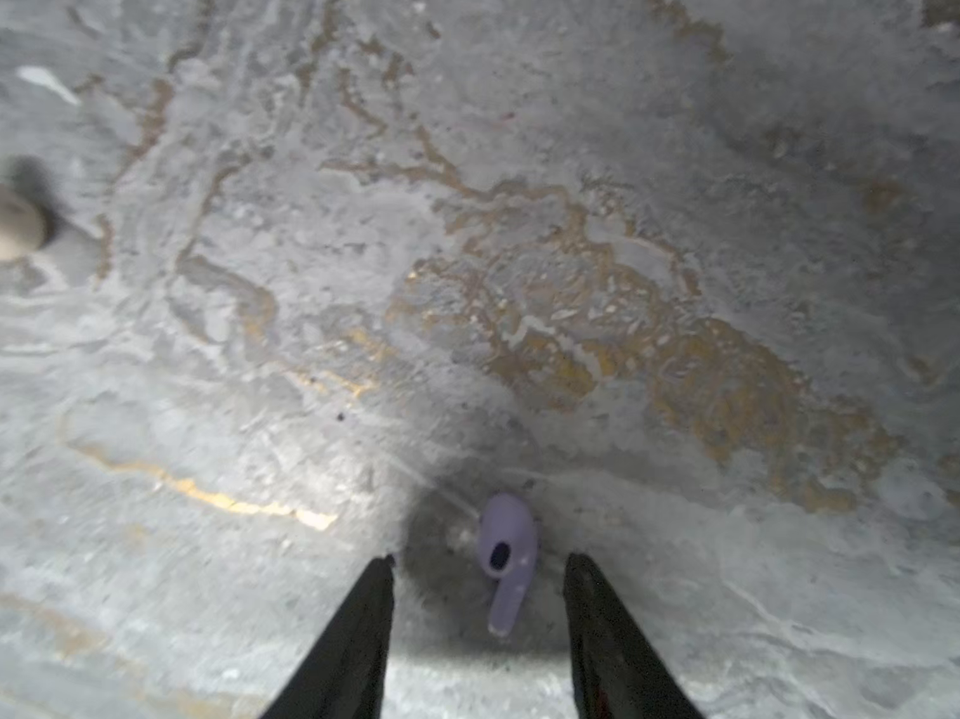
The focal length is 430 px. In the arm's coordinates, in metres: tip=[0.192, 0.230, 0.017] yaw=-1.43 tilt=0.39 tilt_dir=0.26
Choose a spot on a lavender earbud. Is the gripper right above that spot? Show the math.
Lavender earbud: pixel (508, 546)
Spot straight below the gripper: (476, 566)
Offset right in the image ≈ 0.007 m
Offset up in the image ≈ 0.005 m
Image right, in the arm's axes = (cos(yaw), sin(yaw)) = (cos(-1.43), sin(-1.43)) = (0.140, -0.990)
Image up, in the arm's axes = (-sin(yaw), cos(yaw)) = (0.990, 0.140)
Move = offset right × image right + offset up × image up = 0.007 × (0.140, -0.990) + 0.005 × (0.990, 0.140) = (0.006, -0.006) m
Target = tip + move = (0.192, 0.230) + (0.006, -0.006) = (0.198, 0.224) m
Distance to move = √(0.006² + (-0.006)²) = 0.008 m
Lined up (within 0.02 m)? 0.008 < 0.02, so yes
